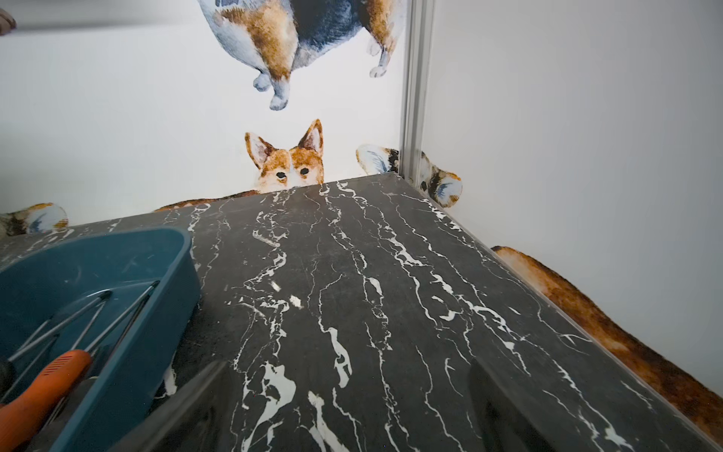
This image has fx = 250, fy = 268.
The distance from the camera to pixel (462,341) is 21.9 cm.
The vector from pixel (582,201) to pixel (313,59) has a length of 44.4 cm.
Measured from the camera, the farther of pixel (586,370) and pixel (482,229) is pixel (482,229).
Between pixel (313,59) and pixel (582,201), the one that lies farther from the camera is pixel (313,59).
